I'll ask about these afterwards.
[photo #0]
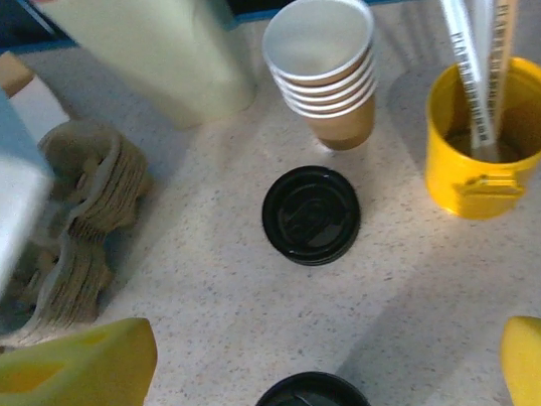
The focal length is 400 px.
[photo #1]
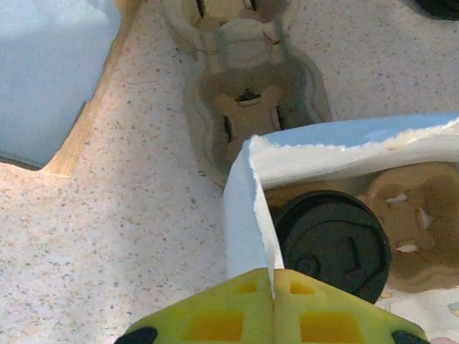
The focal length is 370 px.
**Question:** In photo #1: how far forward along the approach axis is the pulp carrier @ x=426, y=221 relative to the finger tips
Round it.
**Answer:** The forward offset of the pulp carrier @ x=426, y=221 from the gripper's fingertips along the gripper's axis is 20 cm.

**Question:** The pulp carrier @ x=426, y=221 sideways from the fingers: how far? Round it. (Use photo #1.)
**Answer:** With respect to the gripper tips, the lateral displacement of the pulp carrier @ x=426, y=221 is 13 cm right.

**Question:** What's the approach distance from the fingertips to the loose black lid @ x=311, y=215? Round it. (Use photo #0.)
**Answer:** The forward distance from the fingertips along the tool axis to the loose black lid @ x=311, y=215 is 26 cm.

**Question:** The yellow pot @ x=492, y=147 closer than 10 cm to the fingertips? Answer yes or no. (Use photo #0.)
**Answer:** No

